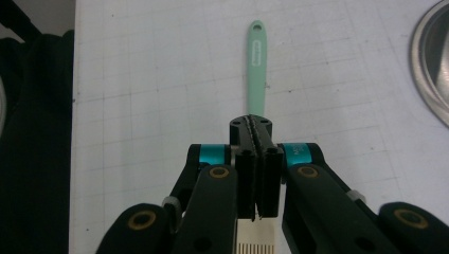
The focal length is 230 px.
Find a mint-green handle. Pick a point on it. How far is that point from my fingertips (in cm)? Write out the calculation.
Where the fingertips would meet: at (242, 139), depth ≈ 11.2 cm
Mint-green handle: at (256, 53), depth ≈ 18.9 cm
Ahead = object depth - fingertip depth = 18.9 - 11.2 = 7.7 cm
Right of the fingertips ≈ 1.8 cm
Down from the fingertips ≈ -6.7 cm
Distance = √(ahead² + right² + down²) = √(7.7² + 1.8² + (-6.7)²) = 10.4 cm
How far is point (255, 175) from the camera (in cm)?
7.5
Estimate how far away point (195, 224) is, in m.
0.05
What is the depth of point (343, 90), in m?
0.18
